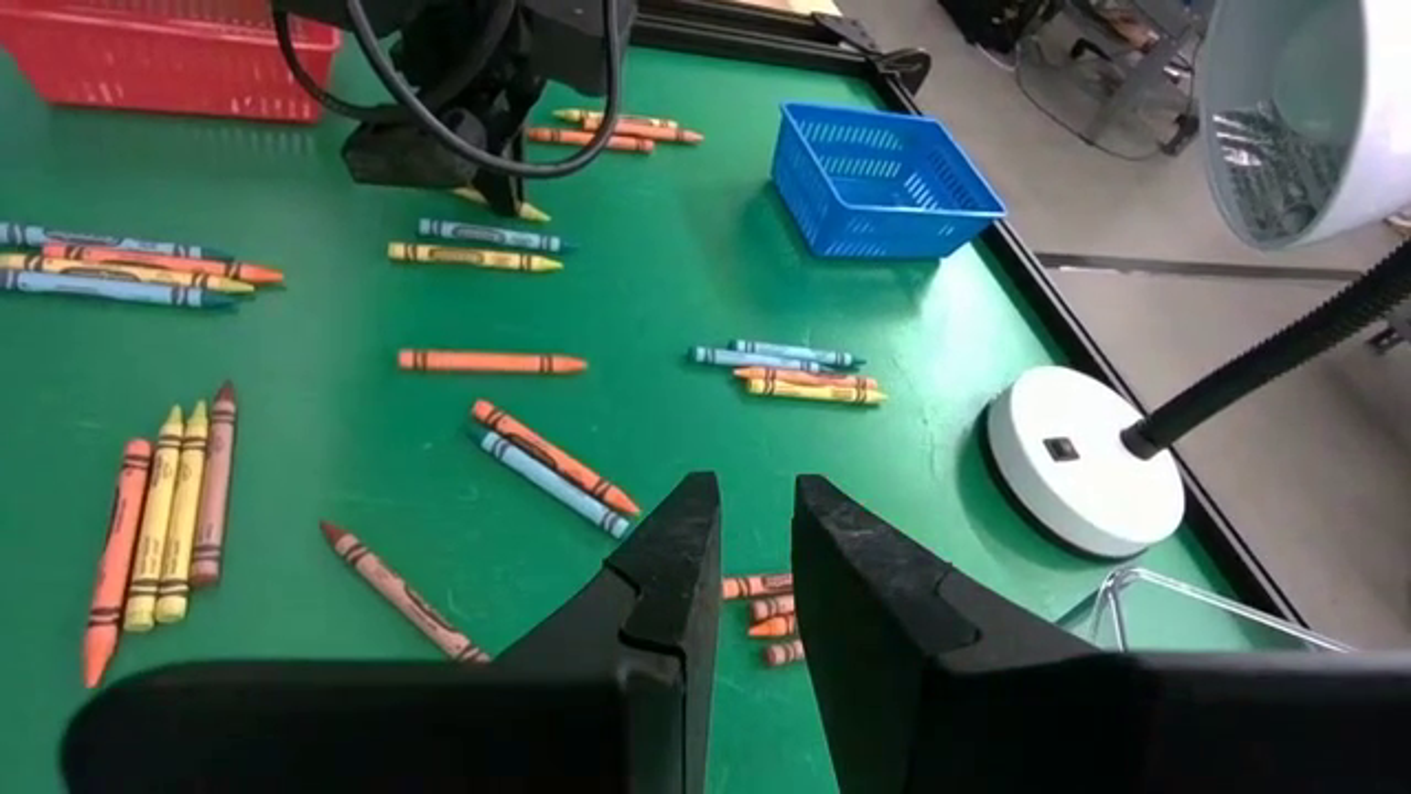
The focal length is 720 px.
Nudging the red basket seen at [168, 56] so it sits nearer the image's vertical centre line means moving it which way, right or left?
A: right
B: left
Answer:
A
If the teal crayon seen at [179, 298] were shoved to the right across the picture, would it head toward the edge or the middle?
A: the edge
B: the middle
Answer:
B
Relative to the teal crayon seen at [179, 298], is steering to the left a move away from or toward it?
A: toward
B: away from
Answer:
A
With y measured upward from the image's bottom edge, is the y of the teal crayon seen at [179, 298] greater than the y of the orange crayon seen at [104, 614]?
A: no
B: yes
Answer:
B
